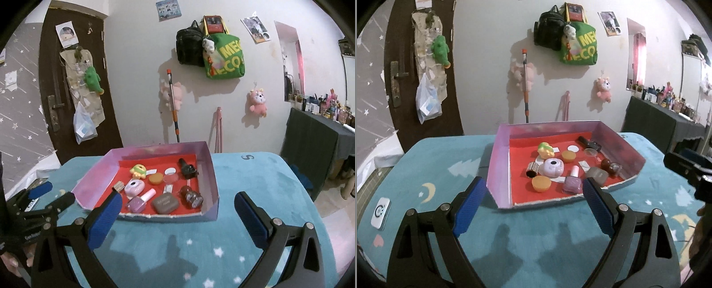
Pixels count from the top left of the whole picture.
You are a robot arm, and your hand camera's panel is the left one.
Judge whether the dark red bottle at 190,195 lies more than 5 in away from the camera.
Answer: yes
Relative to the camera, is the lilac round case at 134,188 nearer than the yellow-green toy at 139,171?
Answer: yes
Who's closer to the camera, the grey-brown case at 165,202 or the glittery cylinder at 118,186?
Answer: the grey-brown case
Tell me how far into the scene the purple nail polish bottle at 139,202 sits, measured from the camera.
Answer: 263 mm
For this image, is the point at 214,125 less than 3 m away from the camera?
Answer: yes
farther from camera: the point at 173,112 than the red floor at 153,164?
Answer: yes
